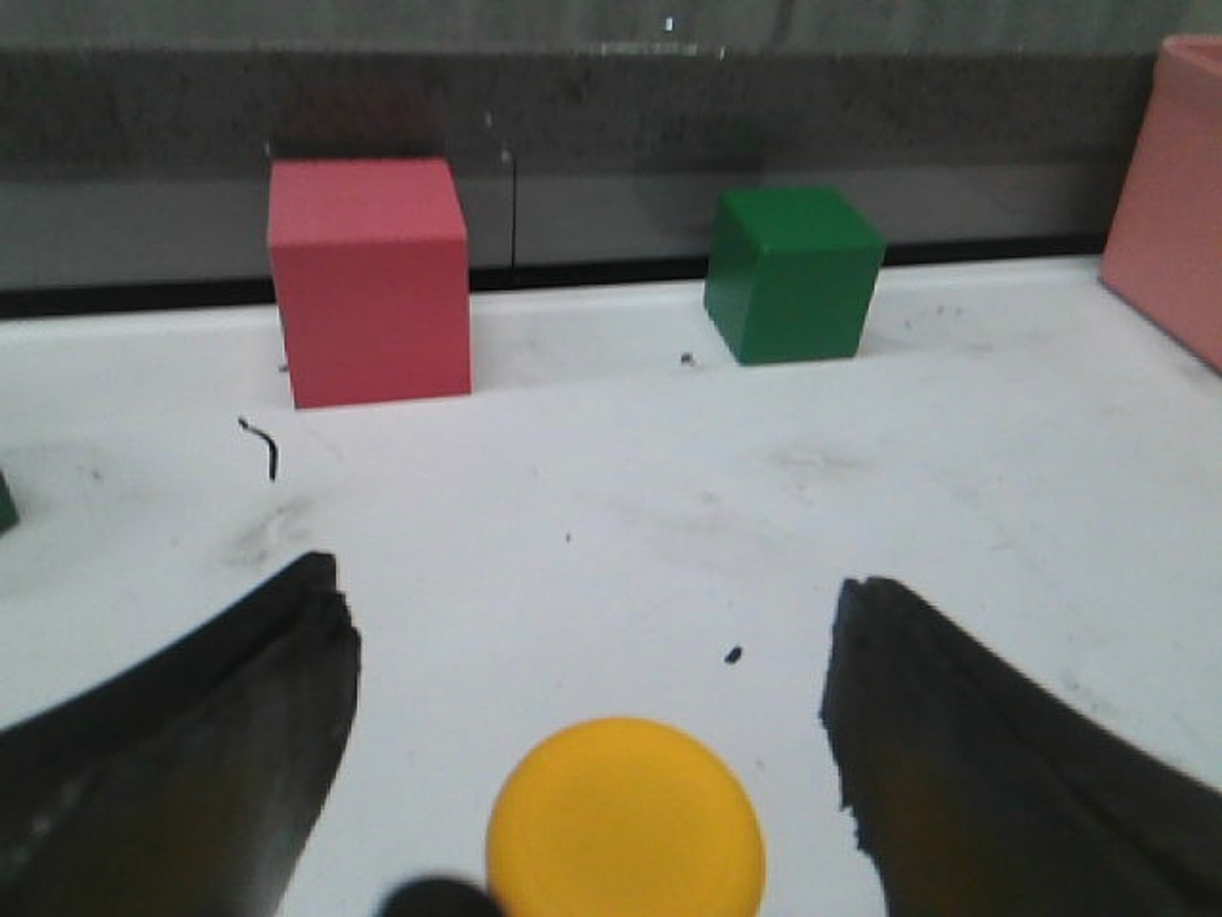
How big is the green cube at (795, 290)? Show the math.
Actual size ≈ 6.7 cm
Endpoints: (795, 188), (795, 360)
Apparent size = 360 - 188 = 172 px
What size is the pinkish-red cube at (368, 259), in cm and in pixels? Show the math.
Actual size ≈ 8.4 cm
Endpoints: (365, 160), (373, 401)
Apparent size = sqrt((373 - 365)^2 + (401 - 160)^2) = 241 px
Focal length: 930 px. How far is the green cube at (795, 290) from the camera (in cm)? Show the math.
Distance = focal length * actual size / apparent size = 930 * 6.7 / 172 = 36.2 cm
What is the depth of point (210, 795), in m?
0.079
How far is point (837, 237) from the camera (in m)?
0.339
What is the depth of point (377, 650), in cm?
23.9
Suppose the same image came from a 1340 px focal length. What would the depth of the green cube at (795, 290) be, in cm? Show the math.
Distance = focal length * actual size / apparent size = 1340 * 6.7 / 172 = 52.2 cm
